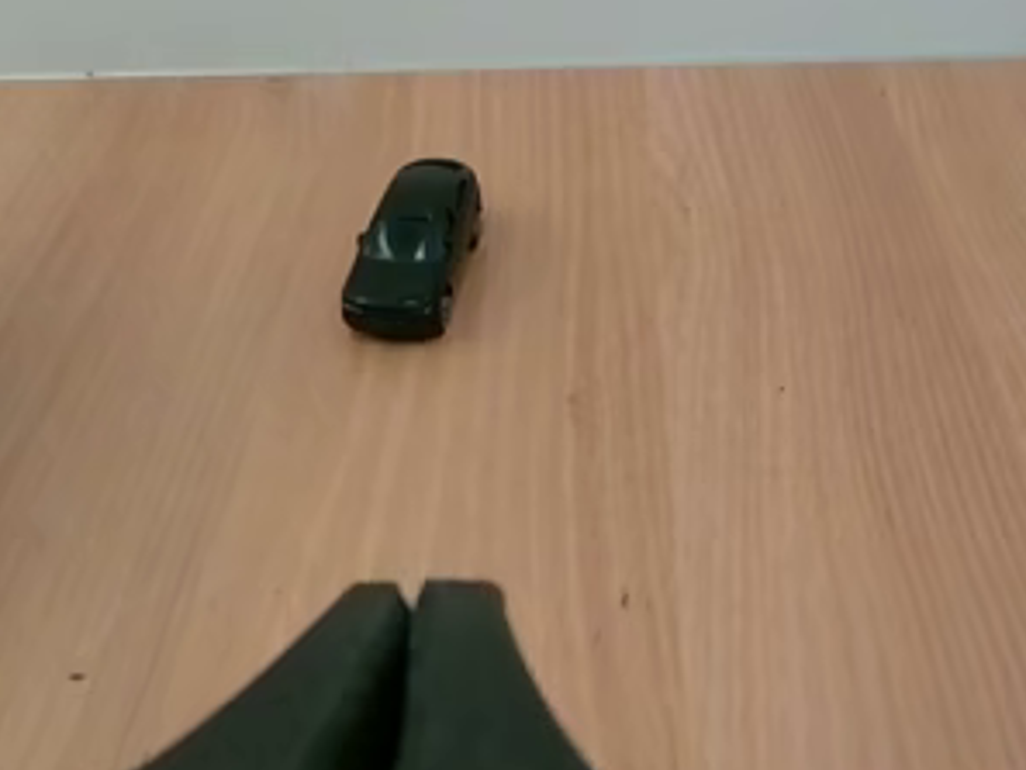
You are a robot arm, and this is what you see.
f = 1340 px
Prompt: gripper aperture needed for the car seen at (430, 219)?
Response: about 29 mm

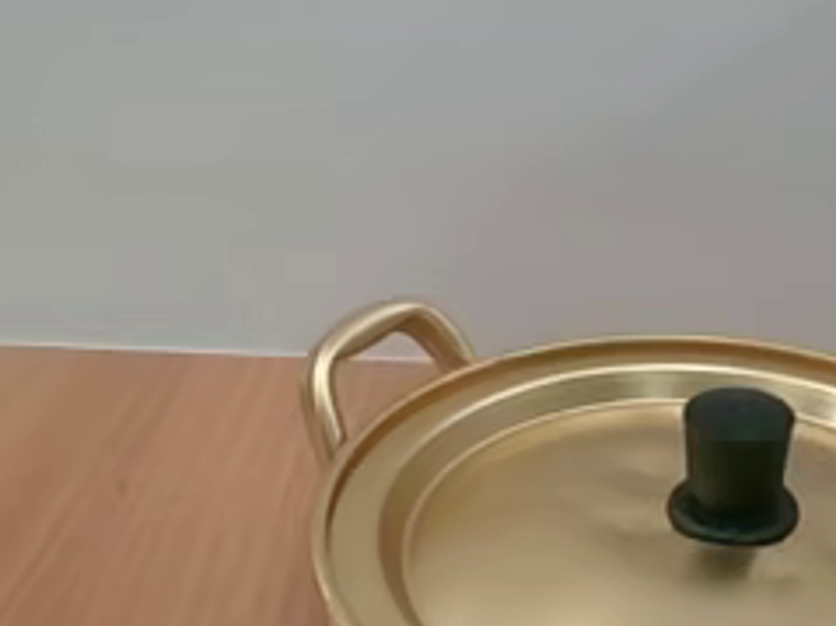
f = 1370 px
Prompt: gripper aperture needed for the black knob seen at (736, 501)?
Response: about 19 mm

